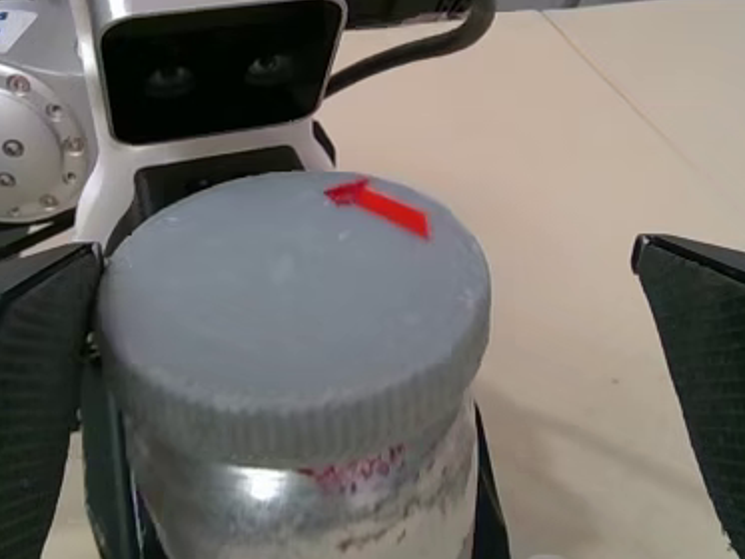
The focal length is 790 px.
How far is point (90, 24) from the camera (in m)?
0.133
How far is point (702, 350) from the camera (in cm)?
8.7
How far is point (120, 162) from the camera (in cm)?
16.3
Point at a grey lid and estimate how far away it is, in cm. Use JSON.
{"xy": [286, 328], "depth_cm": 8.7}
